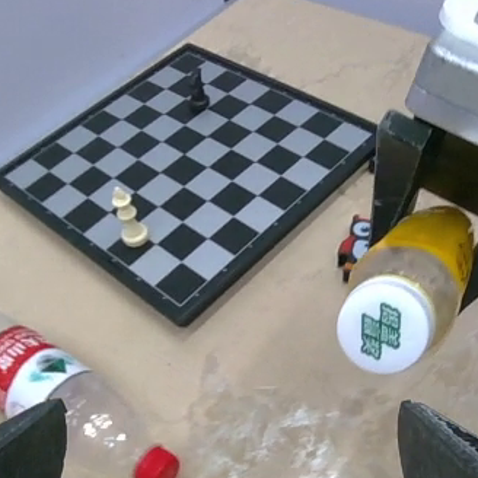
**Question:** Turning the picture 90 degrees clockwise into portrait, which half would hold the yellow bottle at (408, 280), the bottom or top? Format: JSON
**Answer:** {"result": "bottom"}

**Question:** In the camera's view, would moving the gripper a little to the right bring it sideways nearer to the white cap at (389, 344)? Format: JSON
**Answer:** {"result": "yes"}

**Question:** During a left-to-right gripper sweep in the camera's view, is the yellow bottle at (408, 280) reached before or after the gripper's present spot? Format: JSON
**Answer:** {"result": "after"}

